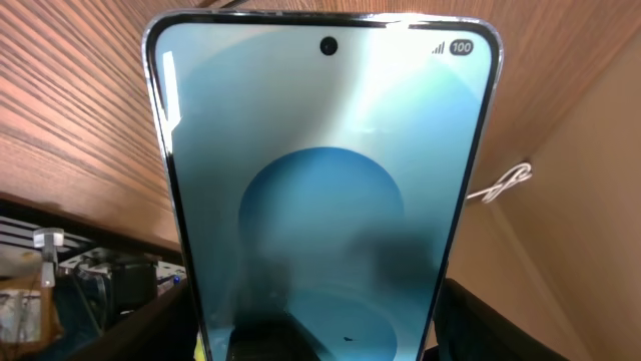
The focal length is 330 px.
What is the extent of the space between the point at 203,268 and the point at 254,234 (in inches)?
0.65

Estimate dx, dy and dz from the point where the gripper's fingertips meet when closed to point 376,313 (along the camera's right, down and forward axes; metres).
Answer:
(0.016, 0.003, -0.006)

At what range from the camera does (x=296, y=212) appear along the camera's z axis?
7.5 cm

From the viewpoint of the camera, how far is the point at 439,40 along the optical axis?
61 millimetres

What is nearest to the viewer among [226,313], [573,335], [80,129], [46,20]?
[226,313]

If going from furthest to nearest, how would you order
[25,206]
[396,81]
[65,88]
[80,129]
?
[25,206]
[80,129]
[65,88]
[396,81]

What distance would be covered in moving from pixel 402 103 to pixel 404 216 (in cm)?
2.7

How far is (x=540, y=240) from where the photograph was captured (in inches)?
31.50

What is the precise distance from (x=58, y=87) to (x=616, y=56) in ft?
2.115

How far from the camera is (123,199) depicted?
38.1 cm

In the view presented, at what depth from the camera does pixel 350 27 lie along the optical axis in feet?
0.195

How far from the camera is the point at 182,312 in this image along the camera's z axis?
3.15 inches

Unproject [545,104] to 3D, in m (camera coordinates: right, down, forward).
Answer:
(0.359, -0.122, 0.514)

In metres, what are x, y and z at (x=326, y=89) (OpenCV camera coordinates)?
(0.001, -0.018, 0.064)

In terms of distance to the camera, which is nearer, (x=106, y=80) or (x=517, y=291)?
(x=106, y=80)

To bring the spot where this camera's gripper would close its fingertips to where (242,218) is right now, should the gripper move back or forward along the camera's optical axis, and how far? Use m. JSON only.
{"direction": "back", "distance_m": 0.020}

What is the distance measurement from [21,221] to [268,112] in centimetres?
41.5

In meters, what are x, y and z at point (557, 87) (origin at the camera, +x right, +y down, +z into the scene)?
(0.350, -0.138, 0.476)

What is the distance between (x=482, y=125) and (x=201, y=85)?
0.058 meters

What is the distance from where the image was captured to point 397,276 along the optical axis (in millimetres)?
84

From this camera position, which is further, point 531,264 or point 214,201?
point 531,264

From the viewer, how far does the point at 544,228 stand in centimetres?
76.3

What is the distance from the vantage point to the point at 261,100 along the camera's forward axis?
0.064 m

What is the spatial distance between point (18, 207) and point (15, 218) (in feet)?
0.048

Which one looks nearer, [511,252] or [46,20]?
[46,20]

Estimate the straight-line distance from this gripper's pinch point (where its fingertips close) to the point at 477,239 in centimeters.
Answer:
94.3

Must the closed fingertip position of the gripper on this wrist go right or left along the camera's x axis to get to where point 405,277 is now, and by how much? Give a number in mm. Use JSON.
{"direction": "right", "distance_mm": 23}
